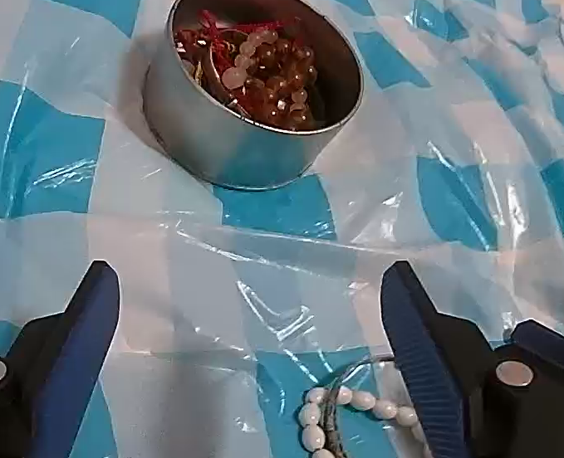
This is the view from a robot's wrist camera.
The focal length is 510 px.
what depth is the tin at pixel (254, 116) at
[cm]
It's about 22.6cm away.
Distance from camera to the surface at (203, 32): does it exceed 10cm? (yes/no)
Yes.
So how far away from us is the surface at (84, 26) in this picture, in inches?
I'd say 8.6in.
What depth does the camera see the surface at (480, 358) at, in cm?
Looks like 8.7cm.
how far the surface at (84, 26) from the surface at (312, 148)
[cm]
Around 12.3cm.
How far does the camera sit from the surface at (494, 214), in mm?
Estimated at 293mm.
